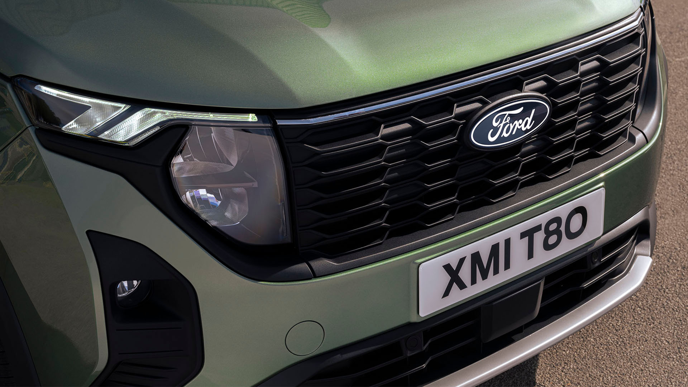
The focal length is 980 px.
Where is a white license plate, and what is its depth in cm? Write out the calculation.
Location: (509, 253)
Edges: (418, 295), (602, 209)
Apparent span = √((602 − 418)² + (295 − 209)²) = 203 px
Real span ≈ 44.2 cm
Distance from the camera = focal length × real span / apparent span = 980 × 44.2 / 203 = 213.4 cm
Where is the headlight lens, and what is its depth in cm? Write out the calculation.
Location: (203, 159)
Edges: (17, 80), (285, 200)
Apparent span = √((285 − 17)² + (200 − 80)²) = 294 px
Real span ≈ 56.5 cm
Distance from the camera = focal length × real span / apparent span = 980 × 56.5 / 294 = 188.3 cm
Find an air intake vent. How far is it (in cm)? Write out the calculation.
Location: (437, 163)
Edges: (296, 210), (640, 80)
Apparent span = √((640 − 296)² + (210 − 80)²) = 368 px
Real span ≈ 76.1 cm
Distance from the camera = focal length × real span / apparent span = 980 × 76.1 / 368 = 202.7 cm
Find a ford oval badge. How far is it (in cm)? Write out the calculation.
Location: (508, 121)
Edges: (468, 138), (549, 103)
Apparent span = √((549 − 468)² + (138 − 103)²) = 88 px
Real span ≈ 18.5 cm
Distance from the camera = focal length × real span / apparent span = 980 × 18.5 / 88 = 206.0 cm
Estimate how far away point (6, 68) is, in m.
1.91
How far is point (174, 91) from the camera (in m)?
1.84
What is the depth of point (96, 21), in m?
1.93
